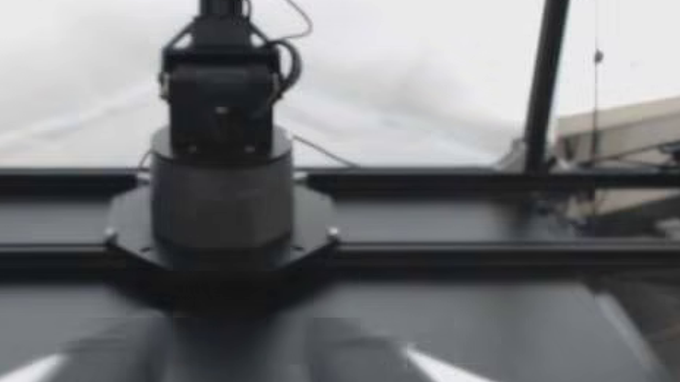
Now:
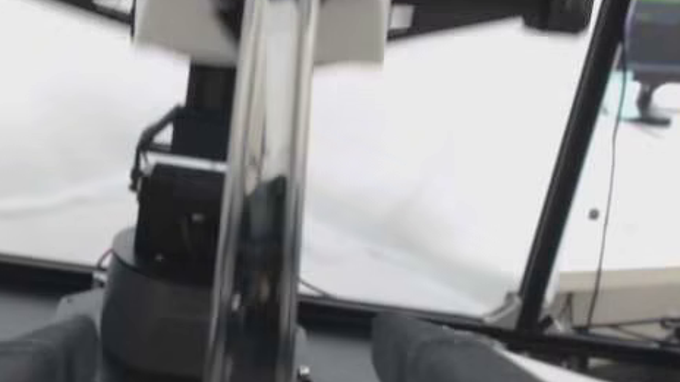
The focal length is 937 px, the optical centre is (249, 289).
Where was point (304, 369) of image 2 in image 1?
[333, 230]
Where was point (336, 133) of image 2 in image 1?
[339, 15]
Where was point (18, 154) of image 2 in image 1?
[54, 76]
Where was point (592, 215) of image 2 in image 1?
[597, 58]
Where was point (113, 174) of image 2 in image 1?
[136, 85]
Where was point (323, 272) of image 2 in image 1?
[346, 146]
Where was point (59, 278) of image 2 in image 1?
[108, 182]
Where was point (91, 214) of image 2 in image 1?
[127, 121]
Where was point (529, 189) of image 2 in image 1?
[524, 42]
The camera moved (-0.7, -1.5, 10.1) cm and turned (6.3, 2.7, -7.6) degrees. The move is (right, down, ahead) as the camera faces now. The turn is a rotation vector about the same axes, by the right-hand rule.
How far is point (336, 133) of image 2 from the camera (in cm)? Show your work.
Match in image 1: (339, 15)
Lens distortion: small
Corrected for the turn = (339, 15) rotated by (-6.3, -2.7, 7.6) degrees = (321, 135)
Shift in x = 321 - 336 = -15 px
Pixels from centre = 321 - 249 = 72 px
Depth = (focal length * move right - pixels from centre * move ahead) / shift = (937 * (-0.7) - 72 * 10.1) / (-15) = (-655.9 - 727.2) / (-15) = -1383.1 / (-15) = 92.2 cm
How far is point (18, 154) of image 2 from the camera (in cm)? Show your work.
Match in image 1: (54, 76)
Lens distortion: small
Corrected for the turn = (54, 76) rotated by (-6.3, -2.7, 7.6) degrees = (35, 154)
Shift in x = 35 - 18 = 17 px
Pixels from centre = 35 - 249 = -214 px
Depth = (focal length * move right - pixels from centre * move ahead) / shift = (937 * (-0.7) - (-214) * 10.1) / 17 = (-655.9 - (-2161.4)) / 17 = 1505.5 / 17 = 88.6 cm
